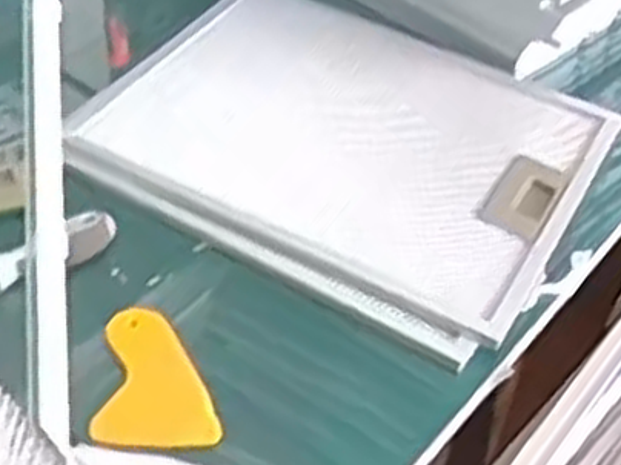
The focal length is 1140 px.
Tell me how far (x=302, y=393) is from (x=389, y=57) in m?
0.473

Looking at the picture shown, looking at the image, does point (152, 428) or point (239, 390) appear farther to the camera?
point (239, 390)

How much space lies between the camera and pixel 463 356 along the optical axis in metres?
0.701

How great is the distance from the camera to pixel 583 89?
40.30 inches

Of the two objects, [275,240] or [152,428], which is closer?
[152,428]

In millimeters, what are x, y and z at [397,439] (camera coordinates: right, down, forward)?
(94, 226, 1271)

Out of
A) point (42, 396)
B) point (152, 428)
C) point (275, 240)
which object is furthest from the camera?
point (275, 240)

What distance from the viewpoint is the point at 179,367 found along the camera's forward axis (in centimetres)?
66.0

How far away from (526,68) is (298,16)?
19.9 cm

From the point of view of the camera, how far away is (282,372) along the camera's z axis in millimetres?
1280

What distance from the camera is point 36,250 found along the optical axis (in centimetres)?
43.9

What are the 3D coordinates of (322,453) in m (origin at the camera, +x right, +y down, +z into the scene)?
(0.012, 0.251, 1.316)

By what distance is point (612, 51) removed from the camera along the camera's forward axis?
3.320ft

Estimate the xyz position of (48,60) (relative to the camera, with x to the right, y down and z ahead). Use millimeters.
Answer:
(-111, -73, 474)

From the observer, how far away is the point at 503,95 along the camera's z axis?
912mm

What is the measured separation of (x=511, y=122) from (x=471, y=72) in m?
0.055

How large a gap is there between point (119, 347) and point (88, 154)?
156 millimetres

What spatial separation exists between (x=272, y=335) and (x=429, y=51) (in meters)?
0.449

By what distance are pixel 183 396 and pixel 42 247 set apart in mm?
232

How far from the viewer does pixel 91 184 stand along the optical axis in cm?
78.7

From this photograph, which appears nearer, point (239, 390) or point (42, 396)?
point (42, 396)

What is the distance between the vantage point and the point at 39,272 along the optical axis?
0.435 metres

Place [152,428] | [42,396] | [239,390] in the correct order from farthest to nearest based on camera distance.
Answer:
[239,390] → [152,428] → [42,396]
